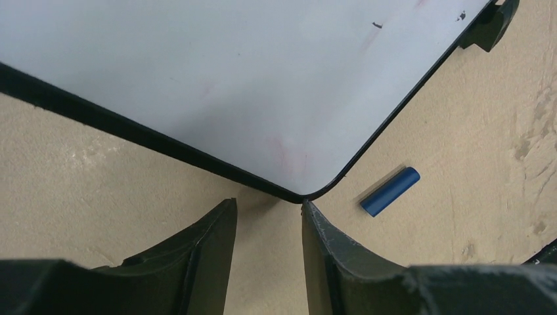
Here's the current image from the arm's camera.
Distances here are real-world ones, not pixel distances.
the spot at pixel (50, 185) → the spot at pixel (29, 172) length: 10 millimeters
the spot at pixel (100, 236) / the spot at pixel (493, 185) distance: 265 millimeters
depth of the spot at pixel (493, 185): 212 millimeters
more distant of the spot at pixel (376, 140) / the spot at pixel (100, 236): the spot at pixel (376, 140)
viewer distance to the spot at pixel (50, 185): 134 millimeters
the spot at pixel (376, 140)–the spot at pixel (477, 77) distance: 83 millimeters
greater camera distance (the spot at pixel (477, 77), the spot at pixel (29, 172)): the spot at pixel (477, 77)
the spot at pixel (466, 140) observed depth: 194 millimeters
